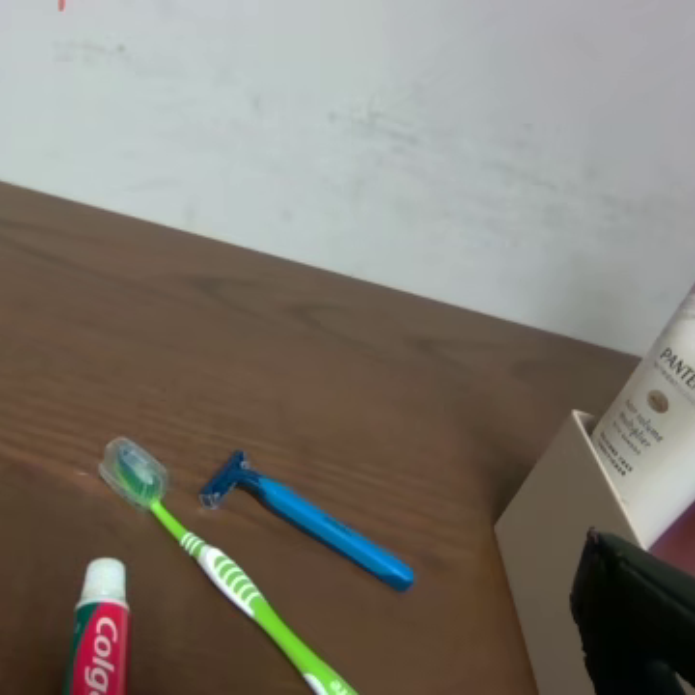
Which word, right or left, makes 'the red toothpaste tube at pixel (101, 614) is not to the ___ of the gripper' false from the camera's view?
left
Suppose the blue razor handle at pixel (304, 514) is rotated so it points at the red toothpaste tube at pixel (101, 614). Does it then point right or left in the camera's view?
left
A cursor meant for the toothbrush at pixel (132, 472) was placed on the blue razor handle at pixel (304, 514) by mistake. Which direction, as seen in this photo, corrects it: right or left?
left
